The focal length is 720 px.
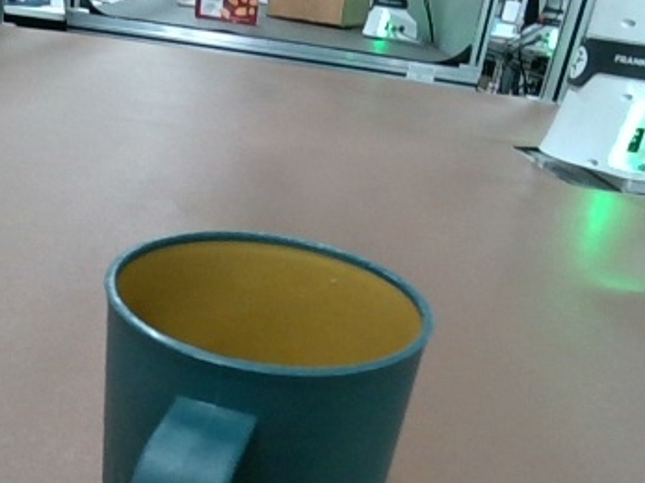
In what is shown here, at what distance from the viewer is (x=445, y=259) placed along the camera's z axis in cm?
52.1

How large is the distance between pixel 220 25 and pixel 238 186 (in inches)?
68.92

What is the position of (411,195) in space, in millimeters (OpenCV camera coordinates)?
(79, -40, 677)

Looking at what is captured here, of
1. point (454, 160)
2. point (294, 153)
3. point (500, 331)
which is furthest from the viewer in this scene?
point (454, 160)

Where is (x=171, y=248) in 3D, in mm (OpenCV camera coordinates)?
(-42, 2, 199)

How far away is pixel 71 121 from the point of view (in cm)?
74.4

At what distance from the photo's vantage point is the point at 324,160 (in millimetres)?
755

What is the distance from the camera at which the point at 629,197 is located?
815 millimetres

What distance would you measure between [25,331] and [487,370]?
22.8 cm

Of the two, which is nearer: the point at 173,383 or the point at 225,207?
the point at 173,383

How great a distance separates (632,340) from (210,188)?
1.081 ft

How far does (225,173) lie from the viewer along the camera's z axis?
2.122 ft

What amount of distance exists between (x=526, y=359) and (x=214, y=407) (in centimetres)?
27.9

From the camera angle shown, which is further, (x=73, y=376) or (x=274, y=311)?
(x=73, y=376)

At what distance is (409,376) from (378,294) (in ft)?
0.12

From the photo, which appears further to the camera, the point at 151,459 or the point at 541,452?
the point at 541,452

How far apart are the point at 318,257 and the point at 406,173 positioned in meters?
0.55

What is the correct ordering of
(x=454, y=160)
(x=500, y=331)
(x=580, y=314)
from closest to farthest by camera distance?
(x=500, y=331) < (x=580, y=314) < (x=454, y=160)

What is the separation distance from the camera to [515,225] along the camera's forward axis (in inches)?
25.05

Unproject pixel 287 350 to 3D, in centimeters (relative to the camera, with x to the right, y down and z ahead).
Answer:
(-1.1, 3.4, 22.4)

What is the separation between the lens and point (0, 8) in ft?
4.69

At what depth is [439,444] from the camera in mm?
298

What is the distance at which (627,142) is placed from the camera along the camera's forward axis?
0.86 metres
